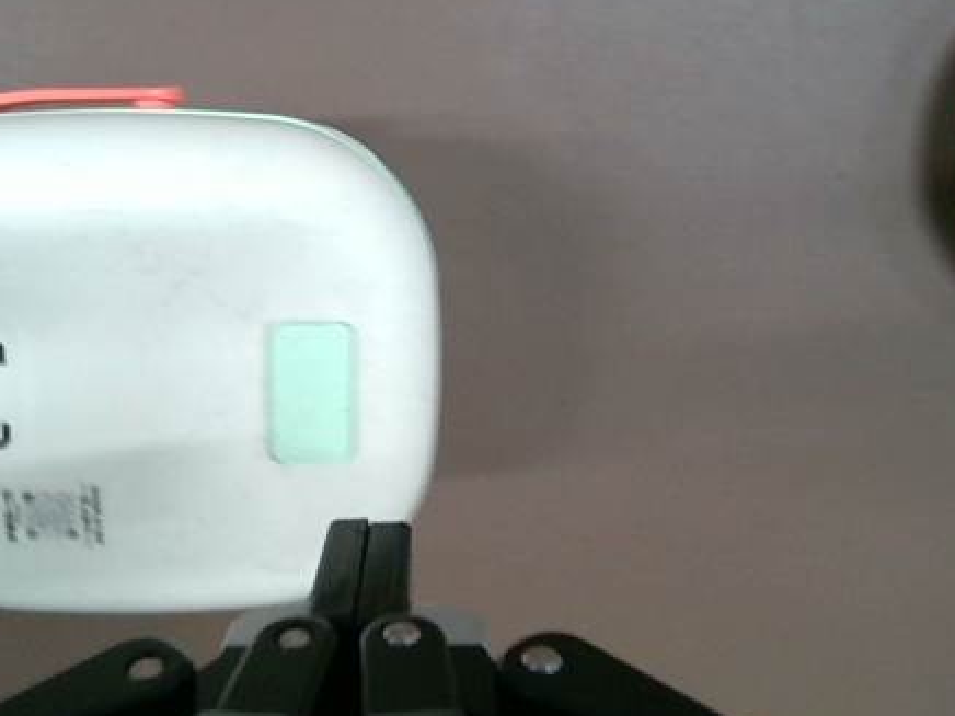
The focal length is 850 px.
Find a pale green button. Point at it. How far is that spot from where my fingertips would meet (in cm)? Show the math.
Where the fingertips would meet: pixel (377, 545), depth ~ 15.5 cm
Pale green button: pixel (309, 390), depth ~ 25.2 cm
Forward = object depth - fingertip depth = 25.2 - 15.5 = 9.7 cm
Right of the fingertips ~ -2.6 cm
Down from the fingertips ~ -1.3 cm
Total distance = sqrt(forward**2 + right**2 + down**2) = sqrt(9.7**2 + (-2.6)**2 + (-1.3)**2) = 10.1 cm
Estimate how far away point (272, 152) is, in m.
0.25
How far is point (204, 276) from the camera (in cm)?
24.4
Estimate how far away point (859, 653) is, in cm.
48.6
